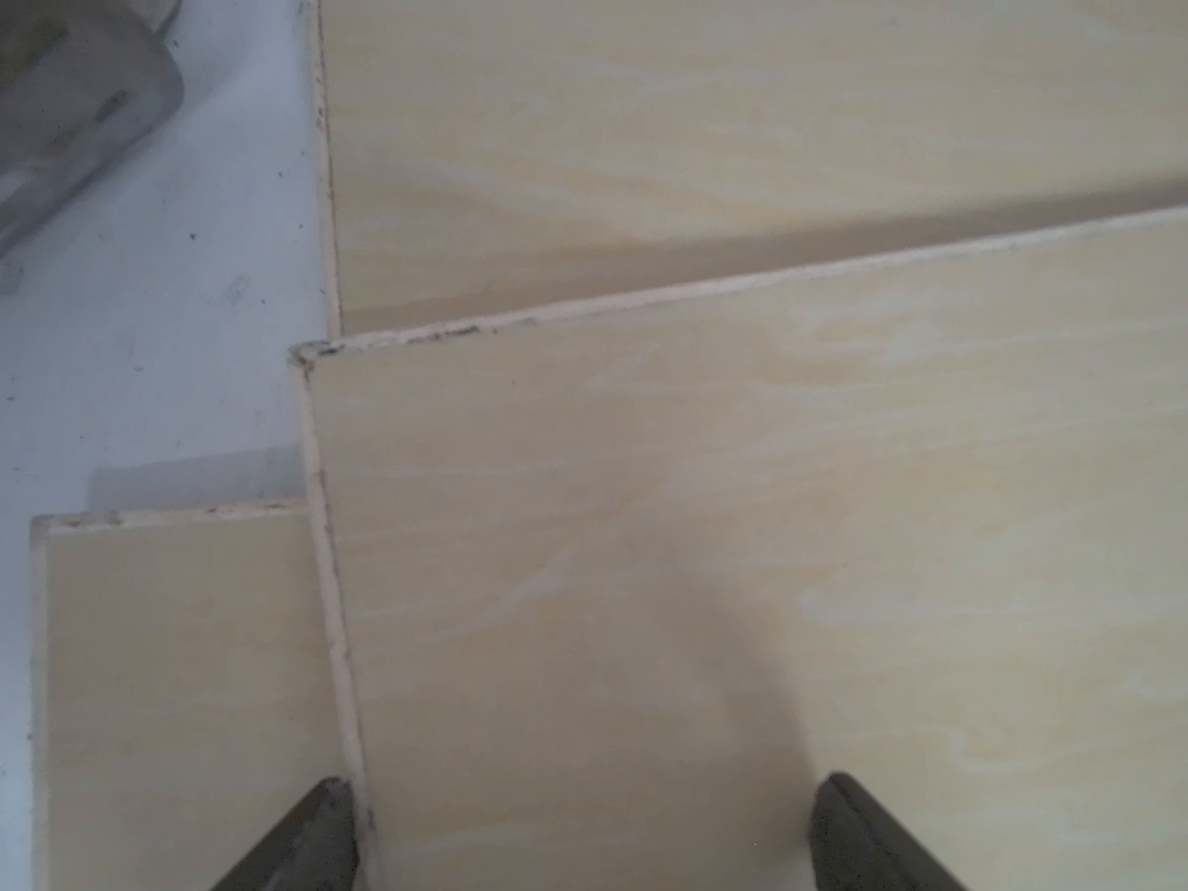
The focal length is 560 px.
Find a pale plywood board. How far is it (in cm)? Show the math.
Location: (187, 737)
Edges: (35, 756), (340, 754)
Apparent size = sqrt((340 - 35)^2 + (756 - 754)^2) = 305 px
True size: about 5.8 cm
Depth = focal length * true size / apparent size = 560 * 5.8 / 305 = 10.6 cm
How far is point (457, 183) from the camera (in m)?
0.111
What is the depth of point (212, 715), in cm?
10.6
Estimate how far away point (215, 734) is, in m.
0.106
